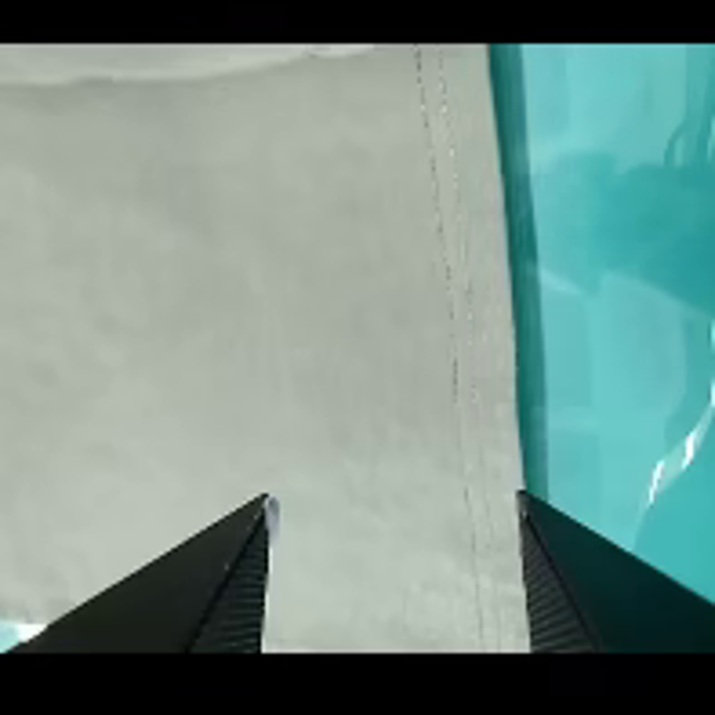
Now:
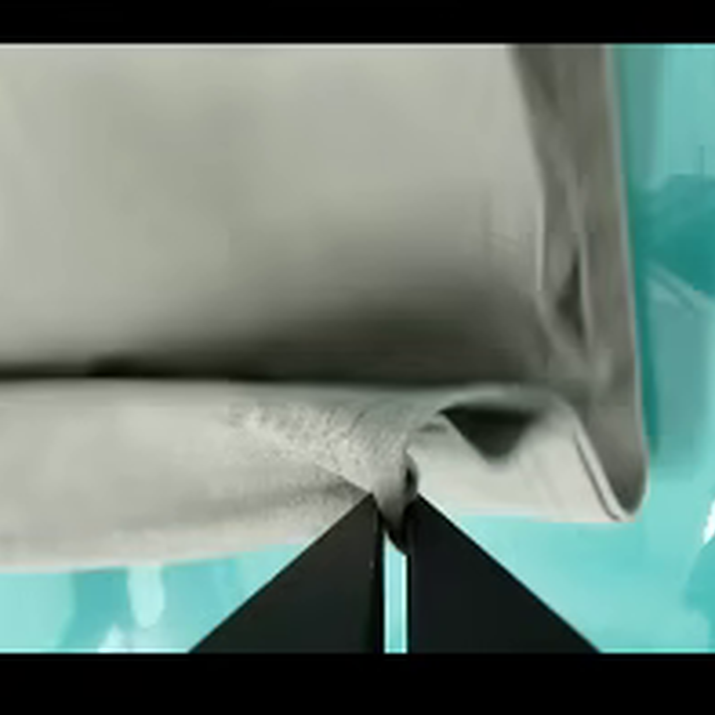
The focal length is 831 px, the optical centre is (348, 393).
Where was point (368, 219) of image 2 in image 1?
out of view
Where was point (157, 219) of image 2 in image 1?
out of view
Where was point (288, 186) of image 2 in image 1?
out of view
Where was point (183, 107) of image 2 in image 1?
out of view
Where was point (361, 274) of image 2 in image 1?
out of view
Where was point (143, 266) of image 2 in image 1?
out of view
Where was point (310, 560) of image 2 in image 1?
on the gripper
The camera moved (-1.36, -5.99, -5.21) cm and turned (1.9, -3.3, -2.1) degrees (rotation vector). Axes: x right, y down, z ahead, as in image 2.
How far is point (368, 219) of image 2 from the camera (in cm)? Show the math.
Same point in image 1: out of view, so can't triangulate
Estimated depth ≈ 22.9 cm
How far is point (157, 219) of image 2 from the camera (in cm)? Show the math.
Same point in image 1: out of view, so can't triangulate
Estimated depth ≈ 24.6 cm
